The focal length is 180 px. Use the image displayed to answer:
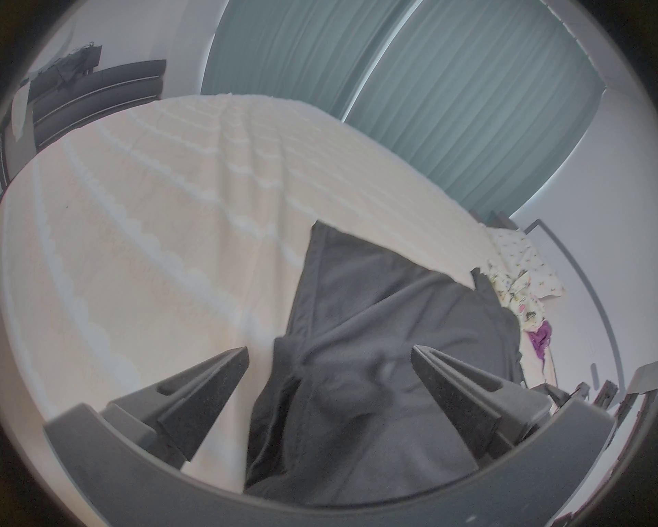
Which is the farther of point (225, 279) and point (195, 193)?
point (195, 193)

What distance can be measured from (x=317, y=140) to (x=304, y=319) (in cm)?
48.7

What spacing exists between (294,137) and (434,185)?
40.07 inches

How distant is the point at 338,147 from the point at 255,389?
572 mm

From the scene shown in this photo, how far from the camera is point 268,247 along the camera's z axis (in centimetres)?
15.7

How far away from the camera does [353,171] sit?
0.392 metres

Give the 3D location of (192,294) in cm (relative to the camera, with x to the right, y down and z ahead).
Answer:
(-9.6, 2.2, 10.7)

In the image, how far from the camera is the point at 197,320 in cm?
10.0

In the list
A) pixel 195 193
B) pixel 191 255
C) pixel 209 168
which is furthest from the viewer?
pixel 209 168

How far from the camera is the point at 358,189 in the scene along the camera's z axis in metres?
0.336

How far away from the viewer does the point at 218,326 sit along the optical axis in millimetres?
104

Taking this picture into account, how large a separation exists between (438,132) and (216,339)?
172.5cm

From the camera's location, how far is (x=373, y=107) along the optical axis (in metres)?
1.079

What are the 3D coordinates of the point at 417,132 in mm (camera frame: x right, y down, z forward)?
(707, -1030, 1120)

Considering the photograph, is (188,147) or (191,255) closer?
(191,255)

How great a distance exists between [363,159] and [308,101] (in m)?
1.217

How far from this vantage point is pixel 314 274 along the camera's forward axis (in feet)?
0.522

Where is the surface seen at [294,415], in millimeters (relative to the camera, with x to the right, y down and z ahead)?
(-20, 91, 85)

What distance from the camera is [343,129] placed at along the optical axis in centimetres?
74.1

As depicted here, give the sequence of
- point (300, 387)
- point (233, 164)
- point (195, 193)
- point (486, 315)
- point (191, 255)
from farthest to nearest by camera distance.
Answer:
1. point (486, 315)
2. point (233, 164)
3. point (195, 193)
4. point (191, 255)
5. point (300, 387)

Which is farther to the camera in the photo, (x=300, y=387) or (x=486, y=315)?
(x=486, y=315)

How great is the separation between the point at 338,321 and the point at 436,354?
82 mm

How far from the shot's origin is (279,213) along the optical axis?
18.9 centimetres
